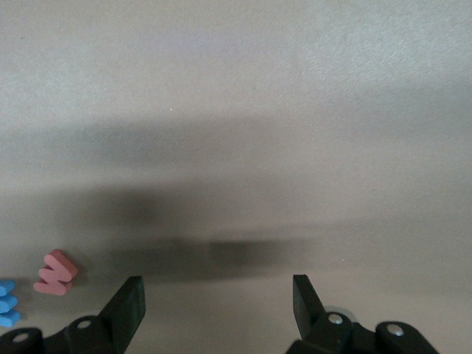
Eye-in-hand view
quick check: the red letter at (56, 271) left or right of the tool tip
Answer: I'd say left.
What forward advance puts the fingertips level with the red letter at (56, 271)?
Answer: Approx. 0.047 m.
